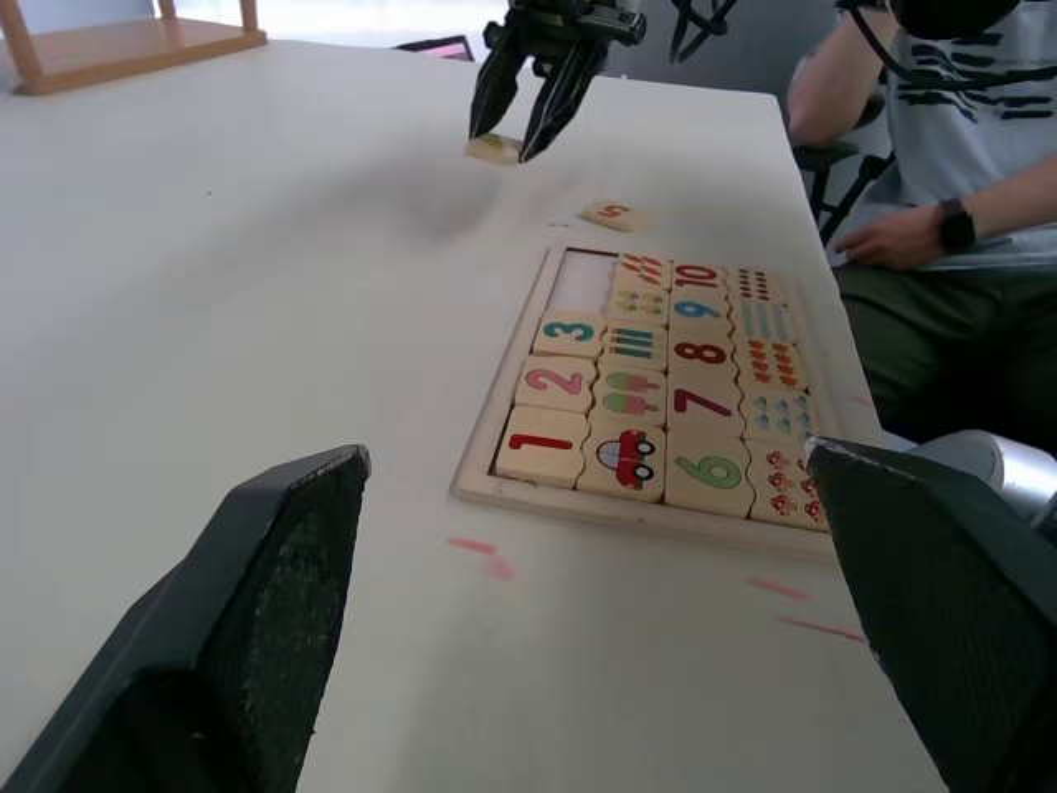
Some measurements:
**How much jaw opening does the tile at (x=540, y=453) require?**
2.7 cm.

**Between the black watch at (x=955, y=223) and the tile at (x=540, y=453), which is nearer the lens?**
The tile.

